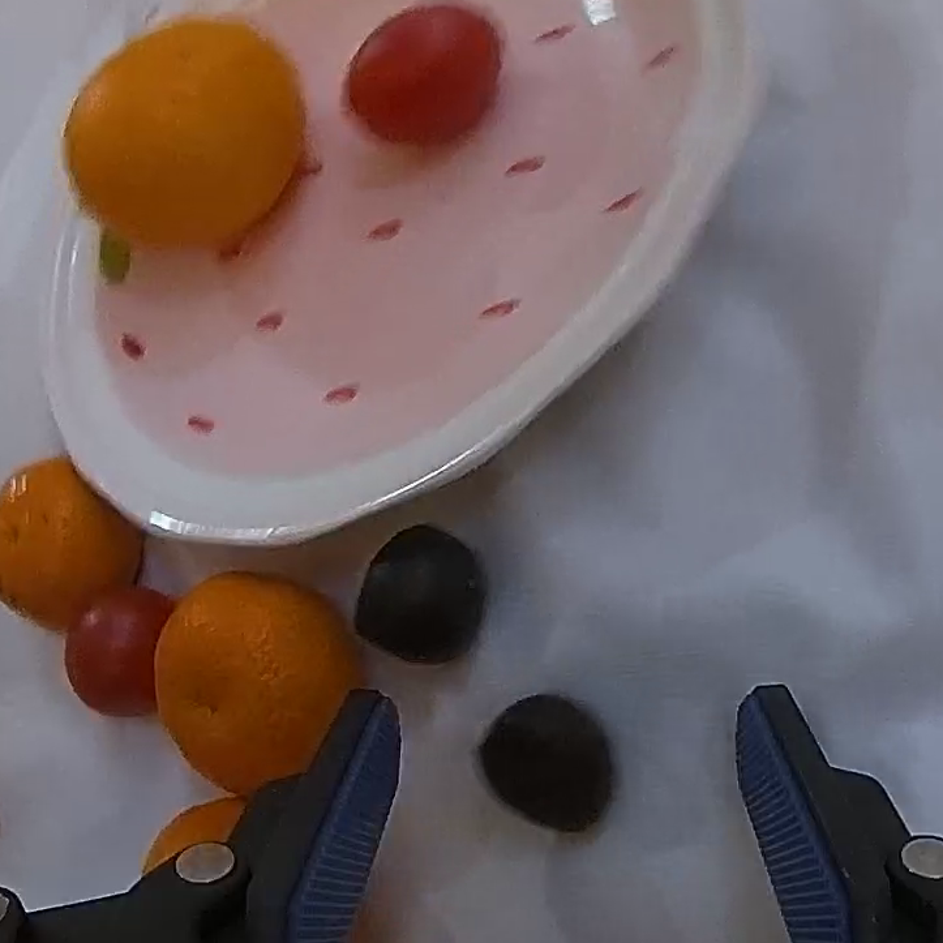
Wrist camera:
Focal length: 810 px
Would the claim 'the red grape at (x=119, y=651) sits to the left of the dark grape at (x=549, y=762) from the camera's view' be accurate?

yes

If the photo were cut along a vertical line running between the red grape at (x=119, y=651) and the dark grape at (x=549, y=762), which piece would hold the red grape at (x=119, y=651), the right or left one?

left

